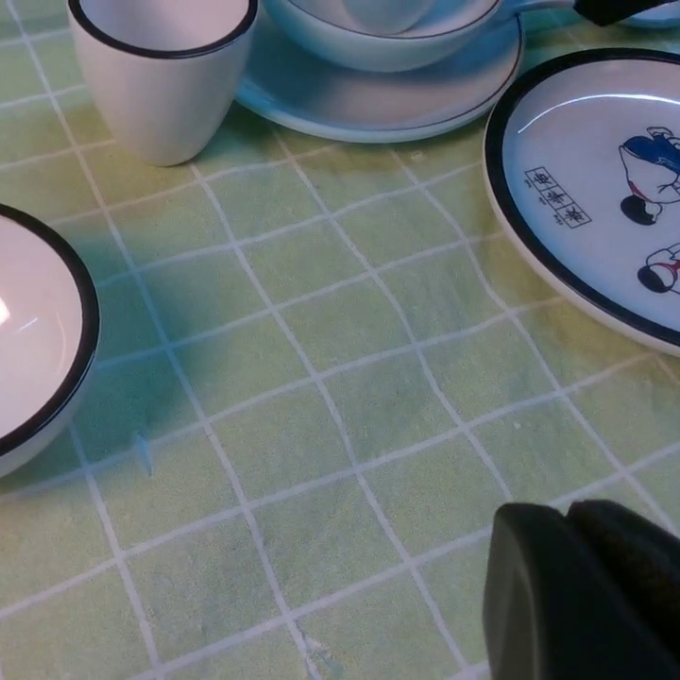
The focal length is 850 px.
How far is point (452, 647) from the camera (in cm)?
28.5
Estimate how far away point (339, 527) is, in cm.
30.5
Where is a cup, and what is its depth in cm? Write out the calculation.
Position in the image: (149, 88)
Opposite edges: (87, 83), (238, 83)
Size in pixels = 238 - 87 = 151 px
True size: about 6.2 cm
Depth = focal length * true size / size in pixels = 850 * 6.2 / 151 = 34.9 cm
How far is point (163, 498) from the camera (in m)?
0.306
